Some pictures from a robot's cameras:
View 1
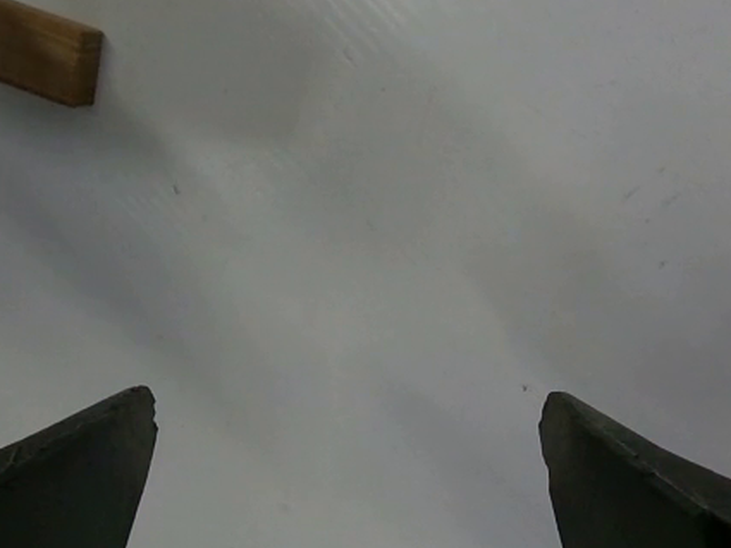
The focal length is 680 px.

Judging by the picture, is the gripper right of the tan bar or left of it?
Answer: right
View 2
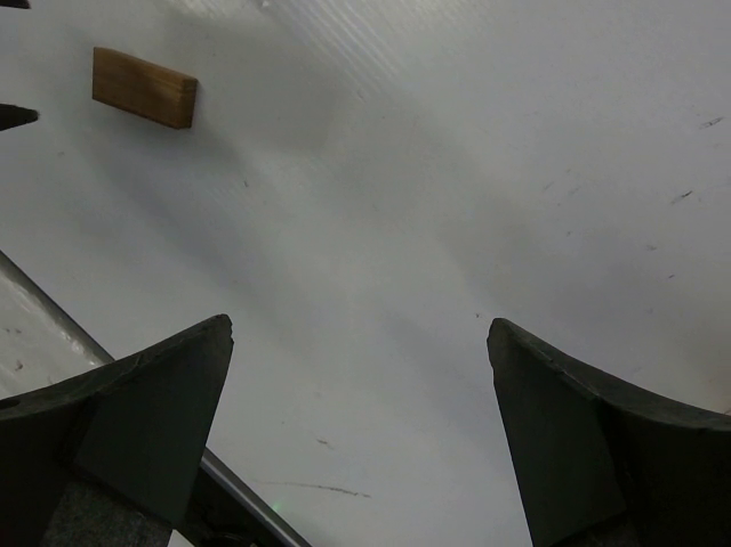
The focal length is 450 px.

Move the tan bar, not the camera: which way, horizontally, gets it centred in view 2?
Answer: right
